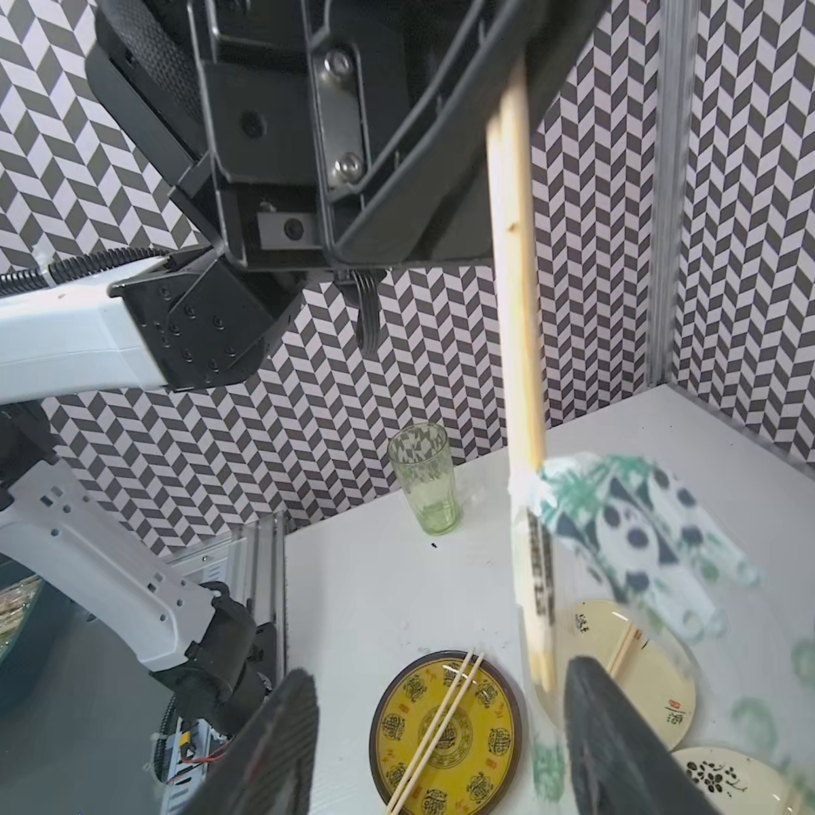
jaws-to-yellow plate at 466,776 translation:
right: 4.4 cm, down: 36.5 cm, forward: 17.7 cm
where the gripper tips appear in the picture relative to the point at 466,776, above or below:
above
